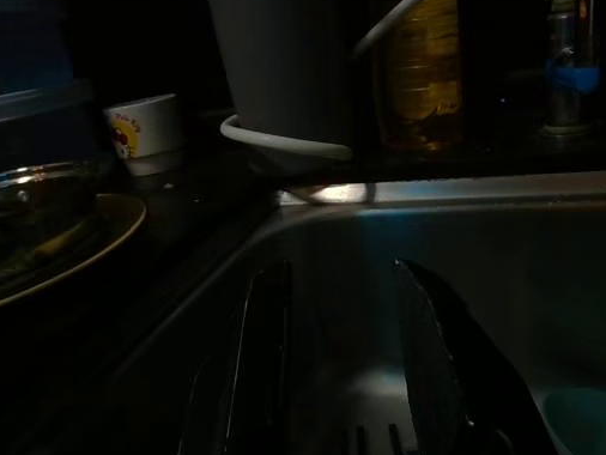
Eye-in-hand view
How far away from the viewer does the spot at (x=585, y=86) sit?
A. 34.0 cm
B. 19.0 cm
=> A
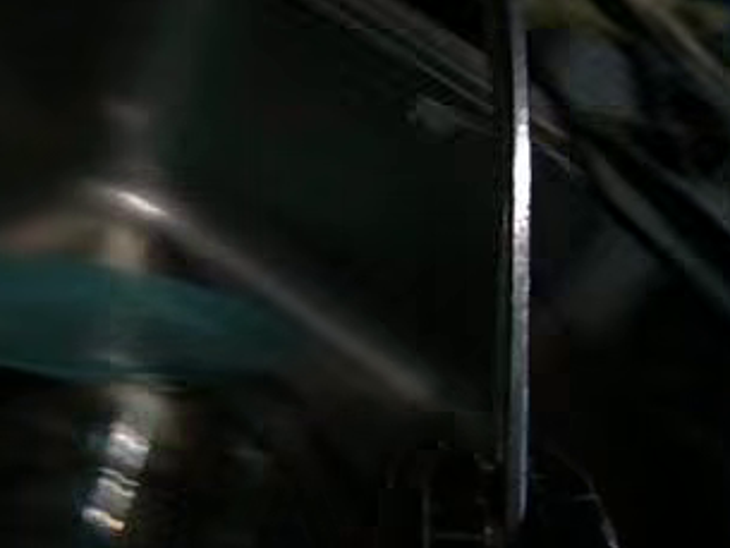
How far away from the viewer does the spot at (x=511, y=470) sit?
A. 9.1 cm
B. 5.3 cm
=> A
